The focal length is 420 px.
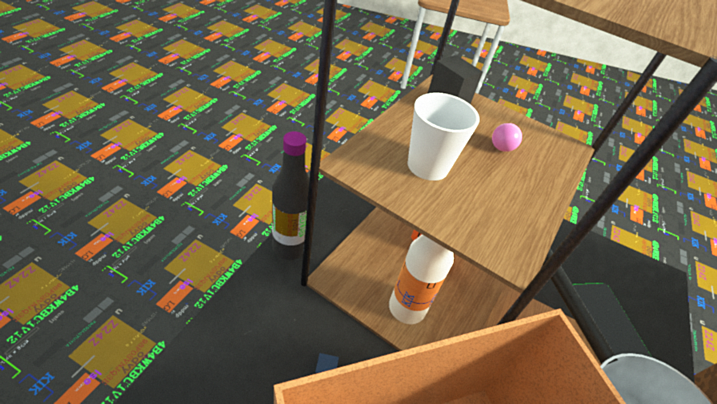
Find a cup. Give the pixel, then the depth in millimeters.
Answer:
(435, 140), 453 millimeters

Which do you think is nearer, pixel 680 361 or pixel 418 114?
pixel 418 114

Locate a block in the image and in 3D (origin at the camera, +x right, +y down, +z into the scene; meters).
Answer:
[455,78], at (0.130, -0.166, 0.566)

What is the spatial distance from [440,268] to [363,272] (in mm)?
184

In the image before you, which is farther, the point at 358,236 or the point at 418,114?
the point at 358,236

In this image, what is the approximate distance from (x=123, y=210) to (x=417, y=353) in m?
1.387

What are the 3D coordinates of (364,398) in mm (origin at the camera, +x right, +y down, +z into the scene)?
(6, 205, 440)

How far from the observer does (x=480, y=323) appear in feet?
2.171

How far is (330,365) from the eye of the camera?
0.563 m

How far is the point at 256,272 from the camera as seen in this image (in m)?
0.675

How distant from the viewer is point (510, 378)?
0.532 metres

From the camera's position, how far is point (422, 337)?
63.2cm

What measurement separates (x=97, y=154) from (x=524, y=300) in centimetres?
170.9

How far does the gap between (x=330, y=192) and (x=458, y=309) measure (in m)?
0.322

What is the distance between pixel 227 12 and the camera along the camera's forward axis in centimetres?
260.3

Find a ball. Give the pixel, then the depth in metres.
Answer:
(506, 137), 0.539 metres

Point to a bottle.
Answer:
(290,199)

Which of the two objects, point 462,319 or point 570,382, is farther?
point 462,319

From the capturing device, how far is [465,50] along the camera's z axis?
8.909 ft

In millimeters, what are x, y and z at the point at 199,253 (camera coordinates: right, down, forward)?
(-523, 170, 1388)

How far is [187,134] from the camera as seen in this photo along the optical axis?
1781mm
